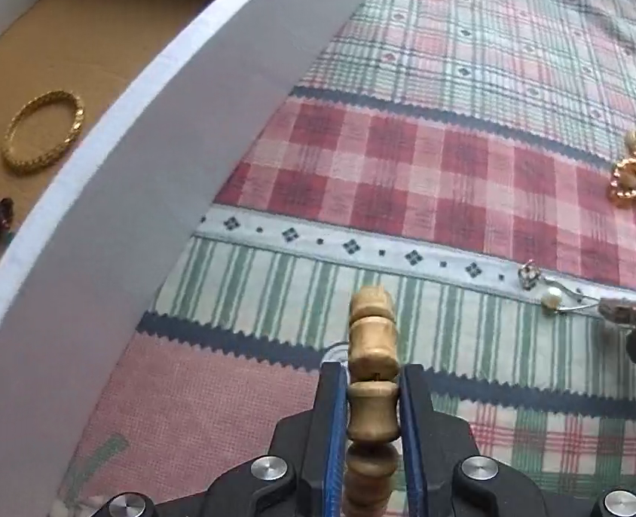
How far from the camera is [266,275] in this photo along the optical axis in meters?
0.23

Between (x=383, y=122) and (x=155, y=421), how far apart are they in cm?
20.9

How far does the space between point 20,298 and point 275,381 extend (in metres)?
0.12

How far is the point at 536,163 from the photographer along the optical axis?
26.0cm

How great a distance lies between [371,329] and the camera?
118 millimetres

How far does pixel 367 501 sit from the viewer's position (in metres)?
0.11

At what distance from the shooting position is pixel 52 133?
0.27 meters

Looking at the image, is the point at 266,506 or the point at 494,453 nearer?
the point at 266,506

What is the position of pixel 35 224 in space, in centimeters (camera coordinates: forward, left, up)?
(13.5, 9.5, 1.1)

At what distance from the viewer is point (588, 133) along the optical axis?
27.3 cm

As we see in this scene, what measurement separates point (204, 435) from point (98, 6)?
34.7 cm

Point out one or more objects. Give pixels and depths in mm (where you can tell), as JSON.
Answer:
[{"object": "tan wooden bead bracelet", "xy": [372, 342]}, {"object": "gold bangle", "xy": [41, 131]}, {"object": "plaid cloth", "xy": [447, 154], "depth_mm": 262}, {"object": "white box", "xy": [191, 78], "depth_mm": 174}]

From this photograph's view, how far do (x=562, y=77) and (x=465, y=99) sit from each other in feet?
0.31

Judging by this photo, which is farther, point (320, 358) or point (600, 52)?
point (600, 52)

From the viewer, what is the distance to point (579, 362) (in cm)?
21.1

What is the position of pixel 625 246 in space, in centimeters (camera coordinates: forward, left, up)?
(23.8, -18.5, 0.7)

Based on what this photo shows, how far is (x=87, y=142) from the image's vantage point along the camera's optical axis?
0.486 feet

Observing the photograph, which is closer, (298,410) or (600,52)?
(298,410)
